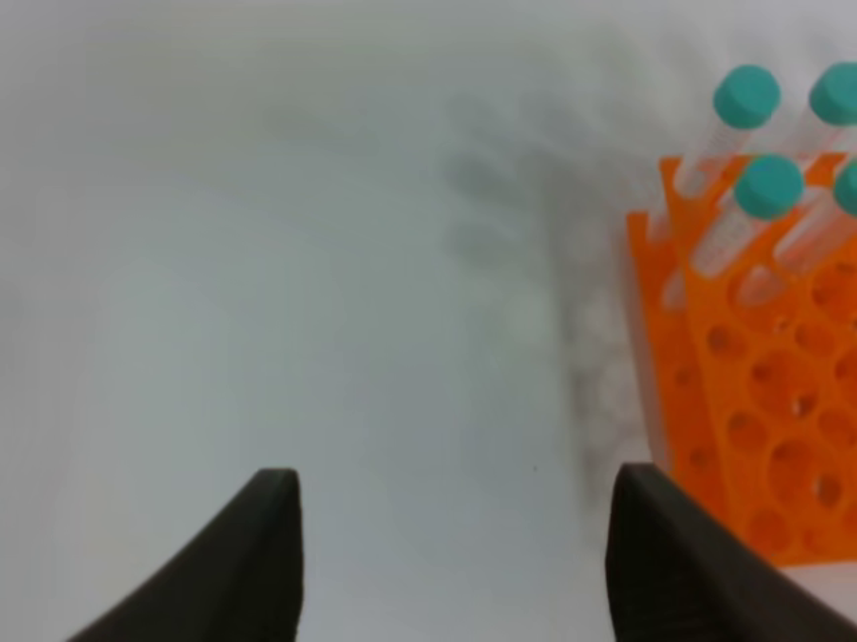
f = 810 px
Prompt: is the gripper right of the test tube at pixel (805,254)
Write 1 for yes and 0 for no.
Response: 0

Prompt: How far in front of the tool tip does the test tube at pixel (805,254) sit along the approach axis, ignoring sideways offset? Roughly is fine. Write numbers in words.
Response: Twenty-two centimetres

